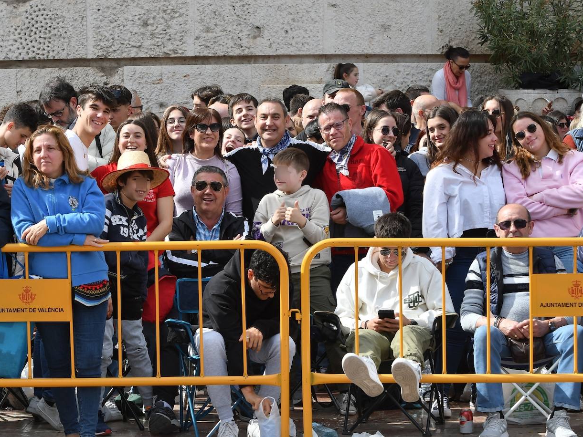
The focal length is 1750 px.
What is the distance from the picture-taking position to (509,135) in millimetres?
13237

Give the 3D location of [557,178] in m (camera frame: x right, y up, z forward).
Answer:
(1.91, 0.29, 12.57)

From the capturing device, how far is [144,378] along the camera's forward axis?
10373mm

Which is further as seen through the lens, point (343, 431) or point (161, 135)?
point (161, 135)

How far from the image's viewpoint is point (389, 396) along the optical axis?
10.9 meters

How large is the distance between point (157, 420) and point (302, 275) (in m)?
1.49

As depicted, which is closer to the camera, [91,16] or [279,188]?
[279,188]

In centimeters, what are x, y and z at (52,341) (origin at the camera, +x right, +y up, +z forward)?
(-139, -72, 1014)

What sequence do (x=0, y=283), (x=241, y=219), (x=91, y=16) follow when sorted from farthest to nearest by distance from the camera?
(x=91, y=16), (x=241, y=219), (x=0, y=283)

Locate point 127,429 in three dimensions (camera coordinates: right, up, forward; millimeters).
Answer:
(-1055, -1362, 11272)

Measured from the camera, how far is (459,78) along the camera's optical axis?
762 inches

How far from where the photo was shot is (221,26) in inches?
778

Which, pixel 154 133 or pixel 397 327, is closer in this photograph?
pixel 397 327

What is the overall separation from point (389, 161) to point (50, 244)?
3.66 m

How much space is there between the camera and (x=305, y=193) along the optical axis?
12.4 meters

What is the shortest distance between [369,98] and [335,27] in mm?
1226

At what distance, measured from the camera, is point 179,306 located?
11358 millimetres

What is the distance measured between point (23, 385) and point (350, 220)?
10.7 feet

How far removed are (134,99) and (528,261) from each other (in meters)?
7.77

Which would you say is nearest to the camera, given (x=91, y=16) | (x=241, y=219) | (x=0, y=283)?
(x=0, y=283)

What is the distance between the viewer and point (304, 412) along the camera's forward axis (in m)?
10.2

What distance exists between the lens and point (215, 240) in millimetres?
10421

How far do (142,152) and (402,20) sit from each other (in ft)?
29.1
